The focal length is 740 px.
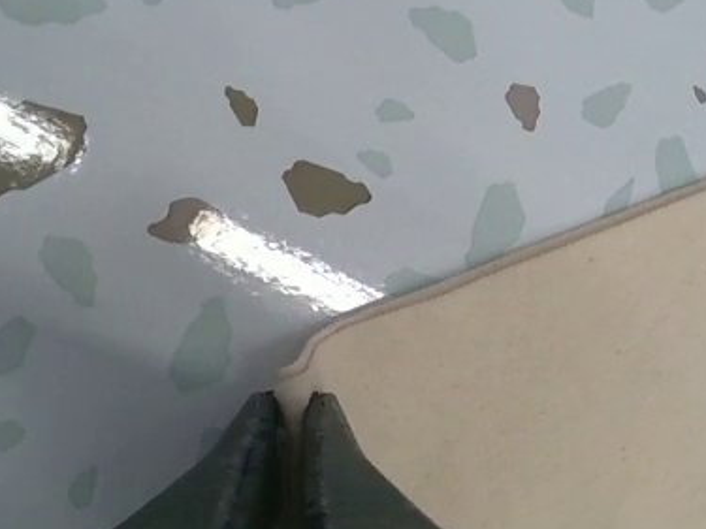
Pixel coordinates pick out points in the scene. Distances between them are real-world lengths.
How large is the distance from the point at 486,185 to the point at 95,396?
0.311ft

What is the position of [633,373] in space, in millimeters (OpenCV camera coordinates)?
(70, 27, 184)

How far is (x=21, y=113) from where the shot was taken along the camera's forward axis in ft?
0.44

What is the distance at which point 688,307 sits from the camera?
0.19 meters

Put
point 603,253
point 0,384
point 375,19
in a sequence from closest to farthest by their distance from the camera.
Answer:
point 0,384, point 375,19, point 603,253

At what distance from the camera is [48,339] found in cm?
13.6

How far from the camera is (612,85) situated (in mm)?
178

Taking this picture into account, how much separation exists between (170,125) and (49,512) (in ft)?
0.26

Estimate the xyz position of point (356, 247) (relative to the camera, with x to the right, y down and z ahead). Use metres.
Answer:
(0.001, -0.004, 0.157)

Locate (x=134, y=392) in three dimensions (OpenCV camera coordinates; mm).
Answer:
(-43, 25, 142)

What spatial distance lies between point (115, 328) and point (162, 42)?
5.6 cm

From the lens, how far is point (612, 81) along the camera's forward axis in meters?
0.18

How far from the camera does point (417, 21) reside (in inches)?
6.26

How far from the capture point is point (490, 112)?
0.546 feet

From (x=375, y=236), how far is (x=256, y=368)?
0.123 ft

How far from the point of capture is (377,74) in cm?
15.7

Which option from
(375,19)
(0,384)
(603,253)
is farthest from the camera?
(603,253)

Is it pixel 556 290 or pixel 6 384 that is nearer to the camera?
pixel 6 384

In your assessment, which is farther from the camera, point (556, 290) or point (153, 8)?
point (556, 290)

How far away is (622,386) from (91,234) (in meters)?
0.13

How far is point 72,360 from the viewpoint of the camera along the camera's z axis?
13.8 cm

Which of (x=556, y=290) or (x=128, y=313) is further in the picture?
(x=556, y=290)

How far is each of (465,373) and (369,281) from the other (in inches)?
1.25
